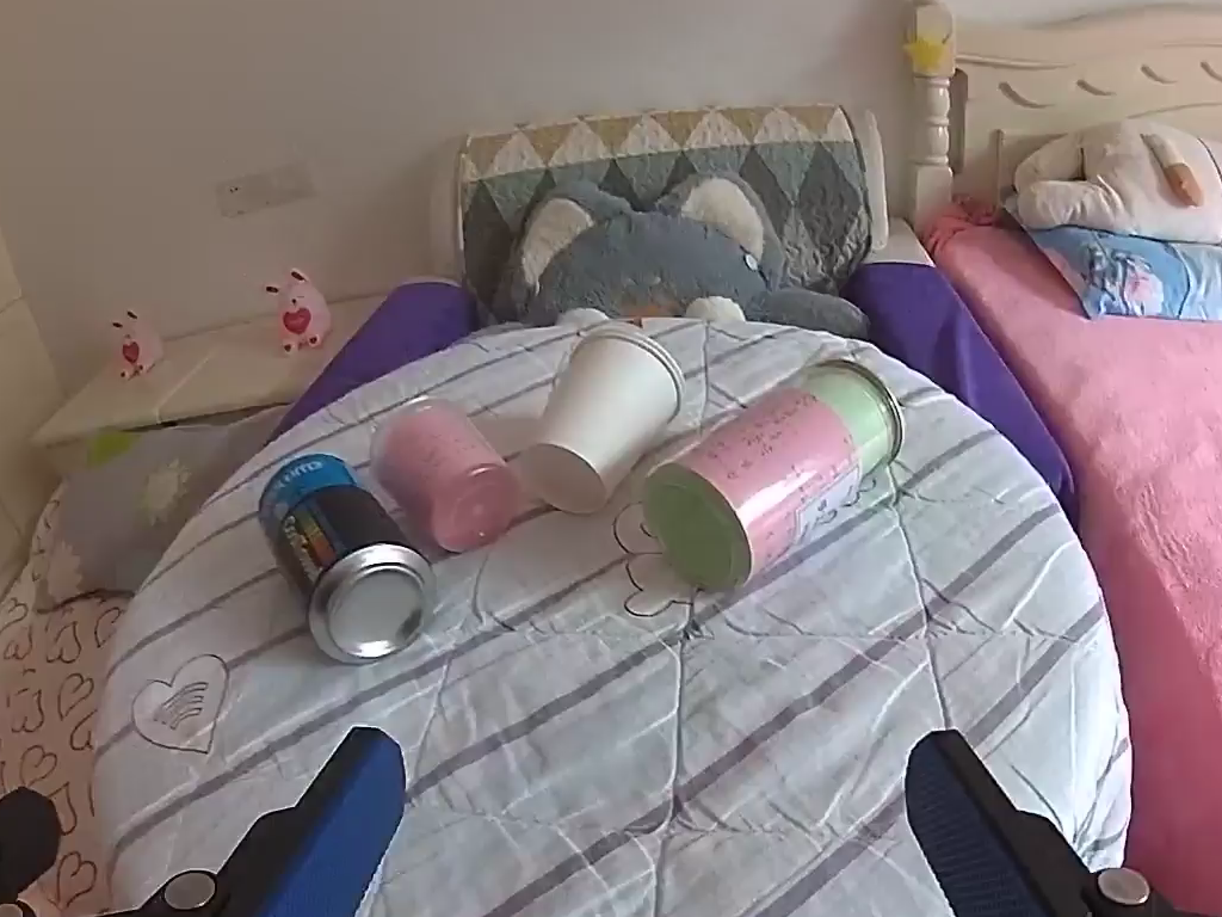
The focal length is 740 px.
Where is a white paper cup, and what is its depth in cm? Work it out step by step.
Pixel: (617, 393)
Opposite edges: (541, 498), (653, 341)
Apparent size = √((653 − 541)² + (498 − 341)²) = 193 px
Real size ≈ 11.1 cm
Distance from the camera = focal length × real size / apparent size = 740 × 11.1 / 193 = 42.6 cm
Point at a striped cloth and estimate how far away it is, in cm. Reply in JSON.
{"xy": [656, 910], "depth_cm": 23.2}
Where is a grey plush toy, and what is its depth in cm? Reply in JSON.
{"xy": [591, 258], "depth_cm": 101.1}
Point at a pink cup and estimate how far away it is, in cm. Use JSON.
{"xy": [444, 474], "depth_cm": 36.3}
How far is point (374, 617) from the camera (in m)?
0.32
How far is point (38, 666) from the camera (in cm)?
95.5
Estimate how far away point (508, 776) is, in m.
0.28
